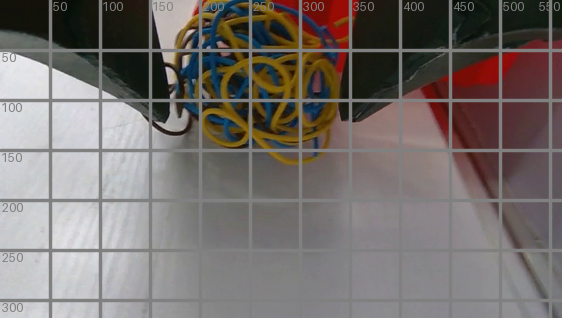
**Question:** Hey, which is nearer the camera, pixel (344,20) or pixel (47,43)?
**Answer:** pixel (47,43)

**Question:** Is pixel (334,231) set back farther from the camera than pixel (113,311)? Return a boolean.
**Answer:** true

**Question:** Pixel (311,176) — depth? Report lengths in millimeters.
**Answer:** approx. 154 mm

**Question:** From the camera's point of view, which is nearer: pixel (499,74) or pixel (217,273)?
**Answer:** pixel (217,273)

